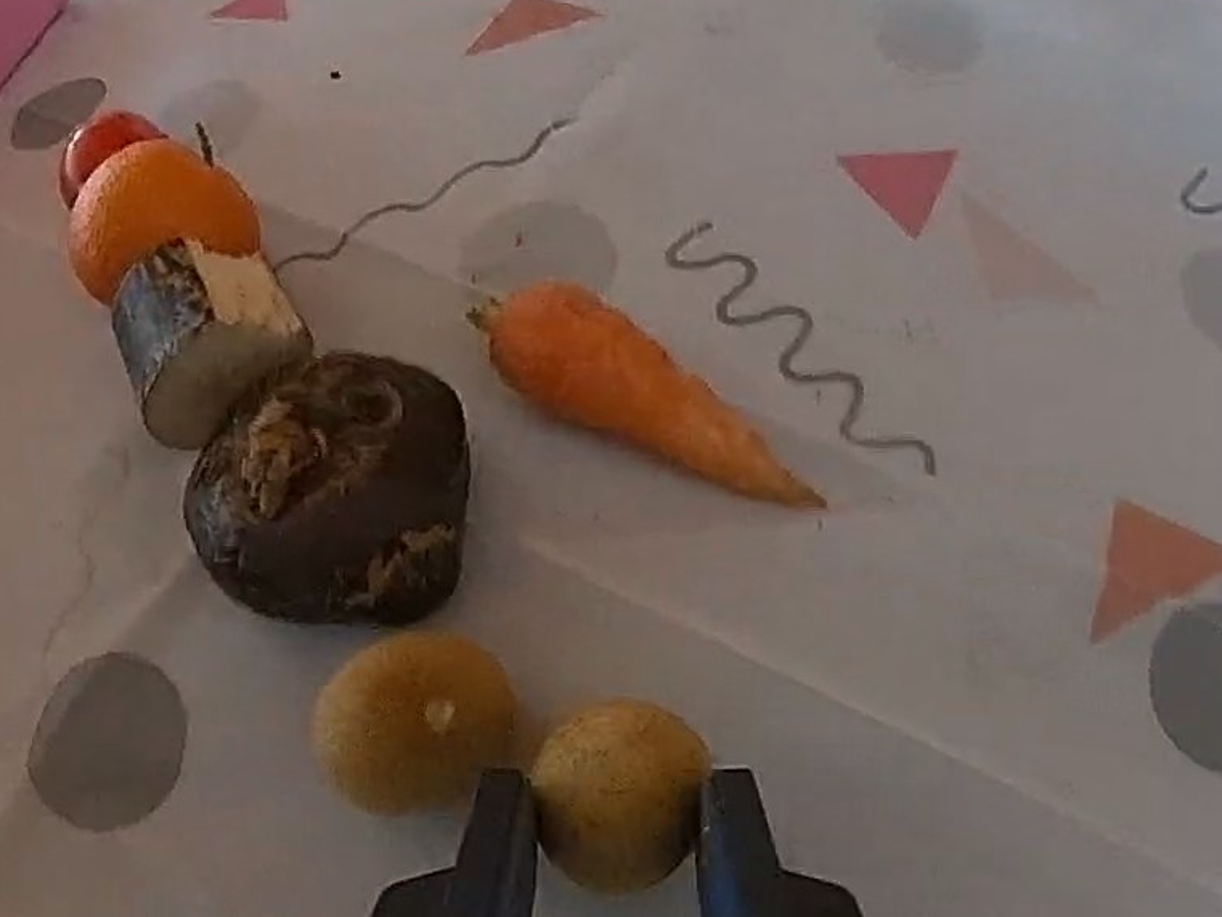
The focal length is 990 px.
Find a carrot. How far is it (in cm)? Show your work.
Position in the image: (644, 387)
Endpoints: (486, 297), (796, 510)
Size in the image = √((796 − 486)² + (510 − 297)²) = 376 px
Physical size ≈ 6.4 cm
Distance from the camera = focal length × physical size / size in the image = 990 × 6.4 / 376 = 16.9 cm
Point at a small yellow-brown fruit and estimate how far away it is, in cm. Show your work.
Position in the image: (415, 725)
Endpoints: (341, 795), (489, 653)
Size in the image = √((489 − 341)² + (795 − 653)²) = 205 px
Physical size ≈ 2.9 cm
Distance from the camera = focal length × physical size / size in the image = 990 × 2.9 / 205 = 14.0 cm
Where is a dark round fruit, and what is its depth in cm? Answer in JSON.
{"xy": [331, 484], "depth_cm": 14.1}
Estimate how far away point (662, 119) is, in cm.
20.5
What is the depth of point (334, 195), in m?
0.202
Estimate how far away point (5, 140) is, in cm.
22.4
